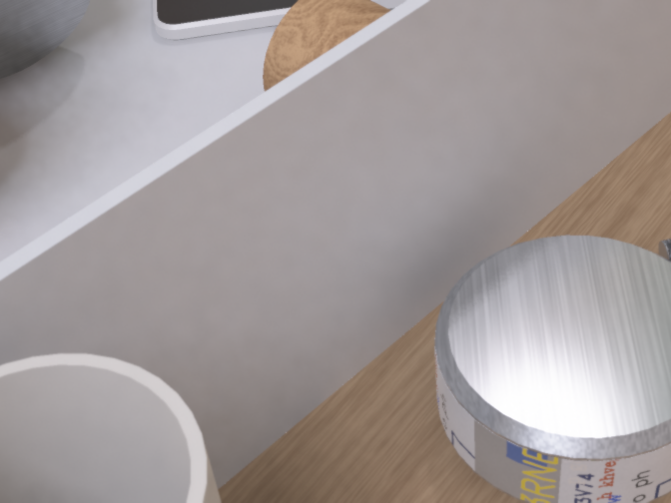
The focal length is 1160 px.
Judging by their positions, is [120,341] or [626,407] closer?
[120,341]

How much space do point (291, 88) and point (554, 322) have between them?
10.9cm

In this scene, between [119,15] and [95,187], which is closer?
[95,187]

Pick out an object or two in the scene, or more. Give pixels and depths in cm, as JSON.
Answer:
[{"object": "can", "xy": [581, 371], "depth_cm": 32.4}]

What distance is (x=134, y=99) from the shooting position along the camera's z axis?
1.594 ft

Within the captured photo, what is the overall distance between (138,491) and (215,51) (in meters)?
0.276

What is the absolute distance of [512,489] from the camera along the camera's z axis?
331mm

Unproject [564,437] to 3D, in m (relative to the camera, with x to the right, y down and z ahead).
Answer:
(0.061, 0.050, 0.310)

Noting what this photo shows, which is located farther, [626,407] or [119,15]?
[119,15]

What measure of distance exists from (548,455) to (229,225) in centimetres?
10.6

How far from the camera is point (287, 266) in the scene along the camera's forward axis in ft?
1.052

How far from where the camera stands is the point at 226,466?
1.137 ft

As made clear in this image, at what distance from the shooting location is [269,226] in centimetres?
30.6

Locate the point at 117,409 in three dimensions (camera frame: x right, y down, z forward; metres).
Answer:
(-0.046, 0.033, 0.246)

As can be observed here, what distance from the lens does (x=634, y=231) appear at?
41.0 centimetres

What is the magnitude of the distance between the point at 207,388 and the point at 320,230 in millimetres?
54

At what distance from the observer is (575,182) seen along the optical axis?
424mm

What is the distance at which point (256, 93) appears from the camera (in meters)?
0.482
